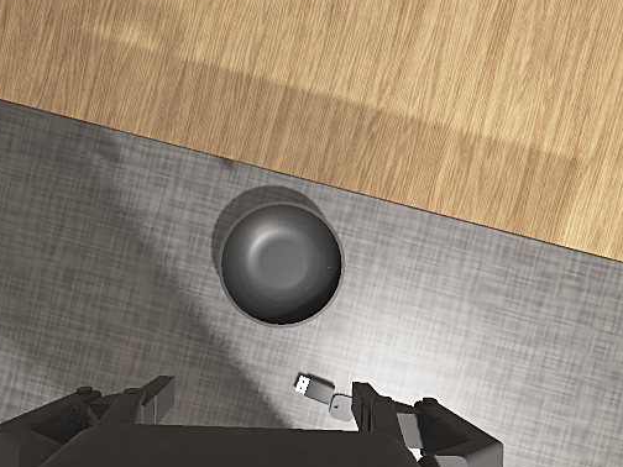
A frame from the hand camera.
The depth of the plug is 14.1 inches.
To face the key head-on, the hand should translate 2.2 inches right and 3.5 inches down.
Projected onto the approach axis, the distance from the fingertips to the key comes to 8.3 inches.
The side-to-side move that centers the gripper on the plug is 1.2 inches right.
Along the gripper's own axes, the surface at 221,201 is offset from the fingertips by 2.2 inches left, 4.0 inches up and 8.5 inches forward.
The forward distance from the fingertips along the approach axis to the bowl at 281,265 is 8.3 inches.
Along the gripper's pointing direction, the surface at 74,321 lies ahead of the fingertips by 8.7 inches.
